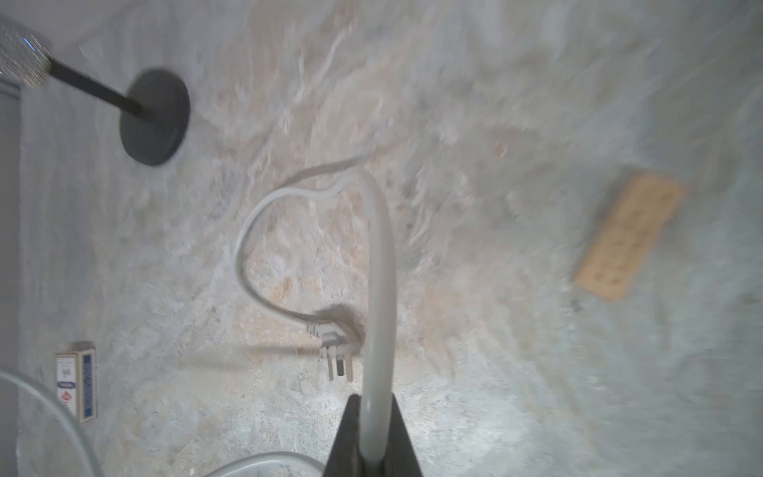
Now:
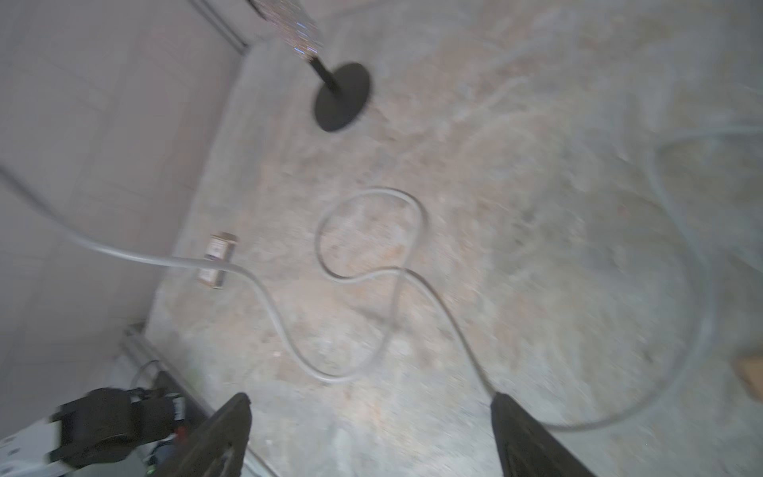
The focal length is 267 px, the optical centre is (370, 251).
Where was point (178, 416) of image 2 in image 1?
out of view
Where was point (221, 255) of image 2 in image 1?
[74, 378]
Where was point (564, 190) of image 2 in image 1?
[435, 146]
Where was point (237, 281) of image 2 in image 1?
[111, 399]
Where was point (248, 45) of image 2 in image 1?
[20, 87]
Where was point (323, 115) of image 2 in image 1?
[139, 148]
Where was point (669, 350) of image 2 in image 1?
[593, 289]
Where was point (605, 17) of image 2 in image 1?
out of view
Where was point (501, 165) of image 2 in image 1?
[362, 140]
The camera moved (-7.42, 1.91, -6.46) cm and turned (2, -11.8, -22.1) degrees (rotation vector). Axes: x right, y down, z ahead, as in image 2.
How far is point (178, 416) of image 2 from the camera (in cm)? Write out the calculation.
Match in image 1: out of view, so can't triangulate
Depth ≈ 45.9 cm
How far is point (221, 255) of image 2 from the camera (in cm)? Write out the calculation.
Match in image 1: (74, 378)
Lens distortion: small, but non-square pixels can throw off triangulation
Depth ≈ 51.4 cm
